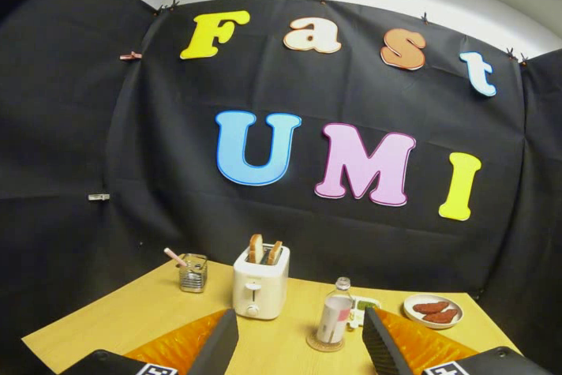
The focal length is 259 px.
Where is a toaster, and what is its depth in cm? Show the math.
Pixel: (260, 283)
Edges: (233, 280), (287, 283)
Size in the image = √((287 - 233)² + (283 - 280)²) = 54 px
Physical size ≈ 12.9 cm
Depth = focal length × physical size / size in the image = 259 × 12.9 / 54 = 61.9 cm
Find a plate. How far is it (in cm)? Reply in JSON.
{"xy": [434, 310], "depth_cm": 67.8}
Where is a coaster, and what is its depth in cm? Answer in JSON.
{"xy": [324, 347], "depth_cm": 50.1}
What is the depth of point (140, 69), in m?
0.86
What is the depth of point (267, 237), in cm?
96.0
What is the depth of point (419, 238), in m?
0.97
